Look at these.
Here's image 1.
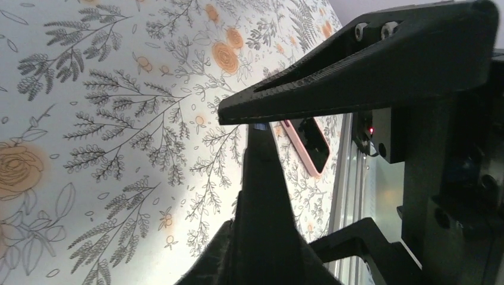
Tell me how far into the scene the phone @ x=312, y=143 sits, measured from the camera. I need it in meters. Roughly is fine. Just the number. 0.37
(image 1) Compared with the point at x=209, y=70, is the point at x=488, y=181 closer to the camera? yes
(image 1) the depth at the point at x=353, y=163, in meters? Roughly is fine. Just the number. 0.50
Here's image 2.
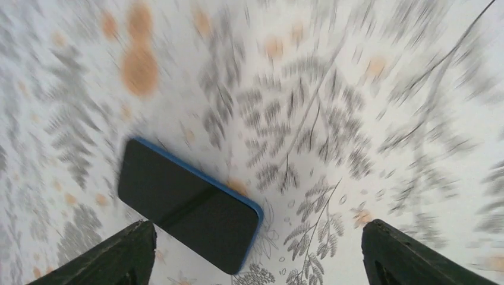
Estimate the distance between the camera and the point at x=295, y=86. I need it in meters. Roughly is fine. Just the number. 0.18
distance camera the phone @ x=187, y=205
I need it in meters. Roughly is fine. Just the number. 0.22
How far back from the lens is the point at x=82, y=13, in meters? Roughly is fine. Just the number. 0.25
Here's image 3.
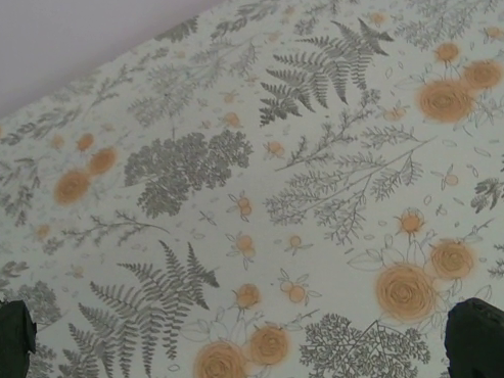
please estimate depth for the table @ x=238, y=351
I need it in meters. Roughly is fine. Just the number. 0.33
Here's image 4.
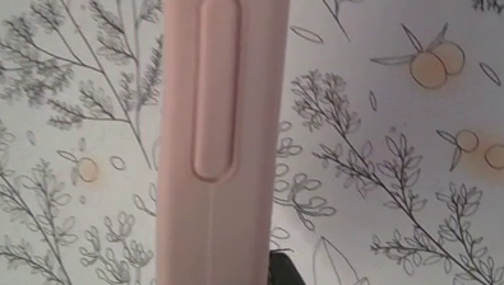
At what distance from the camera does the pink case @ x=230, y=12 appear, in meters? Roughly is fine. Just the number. 0.05
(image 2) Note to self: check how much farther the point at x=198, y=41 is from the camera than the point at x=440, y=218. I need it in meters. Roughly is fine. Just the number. 0.05
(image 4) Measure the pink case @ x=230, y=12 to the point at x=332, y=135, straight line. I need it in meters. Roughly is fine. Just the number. 0.12
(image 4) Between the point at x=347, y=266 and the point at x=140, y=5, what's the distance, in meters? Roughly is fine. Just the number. 0.11
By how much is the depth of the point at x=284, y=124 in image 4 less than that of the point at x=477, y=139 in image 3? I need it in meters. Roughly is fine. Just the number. 0.19
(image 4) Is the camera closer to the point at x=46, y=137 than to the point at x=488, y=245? no
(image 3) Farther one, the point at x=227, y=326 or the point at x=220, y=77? point at x=220, y=77
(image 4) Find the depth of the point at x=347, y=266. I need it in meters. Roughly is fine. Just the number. 0.17
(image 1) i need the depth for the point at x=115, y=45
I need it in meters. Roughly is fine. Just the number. 0.20
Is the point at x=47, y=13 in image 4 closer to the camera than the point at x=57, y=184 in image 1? no
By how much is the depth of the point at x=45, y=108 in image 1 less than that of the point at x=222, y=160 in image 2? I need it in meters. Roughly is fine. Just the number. 0.05
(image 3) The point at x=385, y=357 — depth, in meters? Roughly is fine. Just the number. 0.31
